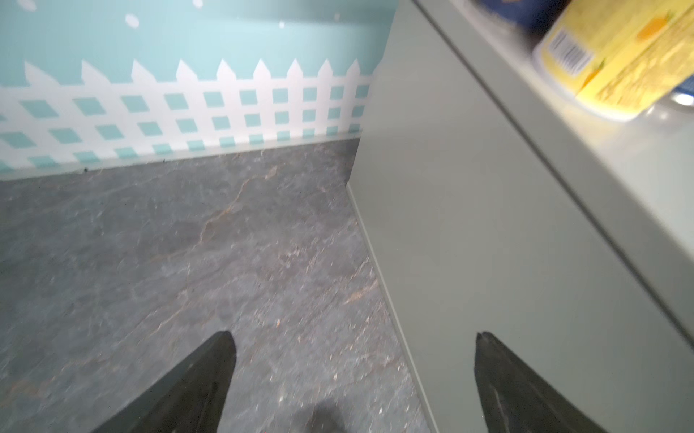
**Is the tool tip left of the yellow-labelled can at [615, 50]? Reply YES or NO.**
YES

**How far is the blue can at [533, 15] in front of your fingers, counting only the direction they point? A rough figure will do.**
roughly 6in

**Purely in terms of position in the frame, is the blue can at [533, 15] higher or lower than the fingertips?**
higher

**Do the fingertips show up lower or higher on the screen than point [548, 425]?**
higher

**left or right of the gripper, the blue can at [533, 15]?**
right

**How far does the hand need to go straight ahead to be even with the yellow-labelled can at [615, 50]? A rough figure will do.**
roughly 3in

